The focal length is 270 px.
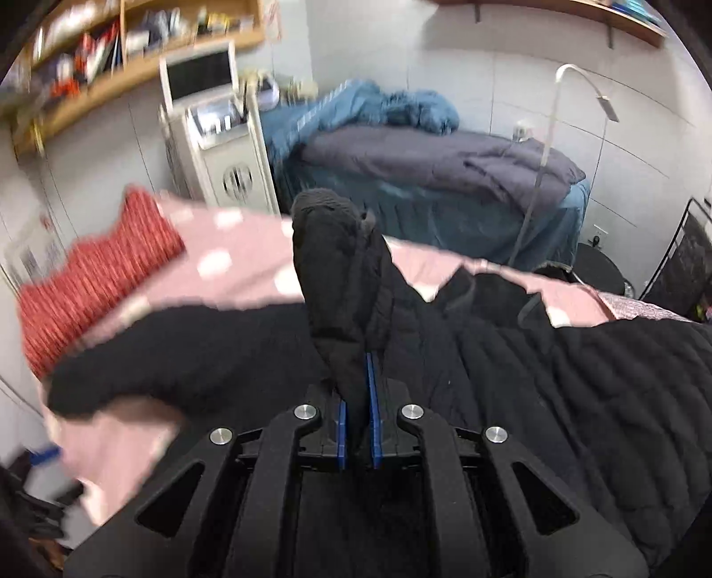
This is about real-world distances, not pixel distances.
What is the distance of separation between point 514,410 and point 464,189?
0.660m

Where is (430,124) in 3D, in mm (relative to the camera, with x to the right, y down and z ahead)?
(370, -791, 1122)

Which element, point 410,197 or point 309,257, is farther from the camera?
point 410,197

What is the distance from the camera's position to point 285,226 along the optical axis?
1.791ft

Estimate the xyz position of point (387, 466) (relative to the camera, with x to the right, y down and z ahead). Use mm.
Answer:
(9, 51, 66)

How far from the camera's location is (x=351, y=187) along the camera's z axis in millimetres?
1101

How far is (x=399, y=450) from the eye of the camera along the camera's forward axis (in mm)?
66

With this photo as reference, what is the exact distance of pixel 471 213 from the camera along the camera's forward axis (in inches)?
28.70

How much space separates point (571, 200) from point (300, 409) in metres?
0.823

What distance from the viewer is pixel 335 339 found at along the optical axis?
0.104 meters

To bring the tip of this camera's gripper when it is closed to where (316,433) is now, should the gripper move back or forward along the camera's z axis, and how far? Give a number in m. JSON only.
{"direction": "back", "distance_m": 0.055}

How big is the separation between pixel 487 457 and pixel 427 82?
69.80 inches

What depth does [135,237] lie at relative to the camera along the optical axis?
0.426m

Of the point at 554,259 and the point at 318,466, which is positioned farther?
the point at 554,259

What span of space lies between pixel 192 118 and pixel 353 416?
1.220m

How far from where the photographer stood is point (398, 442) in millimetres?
69

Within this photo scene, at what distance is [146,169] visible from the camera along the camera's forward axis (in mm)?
1119

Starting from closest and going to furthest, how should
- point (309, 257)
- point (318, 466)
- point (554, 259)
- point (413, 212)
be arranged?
point (318, 466) → point (309, 257) → point (554, 259) → point (413, 212)

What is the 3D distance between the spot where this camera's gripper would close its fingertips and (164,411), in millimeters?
297

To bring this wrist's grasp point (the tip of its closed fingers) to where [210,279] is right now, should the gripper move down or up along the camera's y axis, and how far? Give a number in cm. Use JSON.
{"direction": "up", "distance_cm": 5.0}

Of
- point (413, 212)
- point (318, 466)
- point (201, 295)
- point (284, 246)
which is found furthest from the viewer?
point (413, 212)

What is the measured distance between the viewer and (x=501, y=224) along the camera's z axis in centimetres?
67.3

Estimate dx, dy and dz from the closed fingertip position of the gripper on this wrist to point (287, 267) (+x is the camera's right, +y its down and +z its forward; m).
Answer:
(-0.113, -0.070, 0.315)

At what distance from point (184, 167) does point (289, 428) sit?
4.202 feet

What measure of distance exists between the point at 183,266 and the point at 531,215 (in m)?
0.828

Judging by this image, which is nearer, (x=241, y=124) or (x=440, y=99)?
(x=241, y=124)

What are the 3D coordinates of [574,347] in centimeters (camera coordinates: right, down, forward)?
(23.8, 6.5, 22.0)
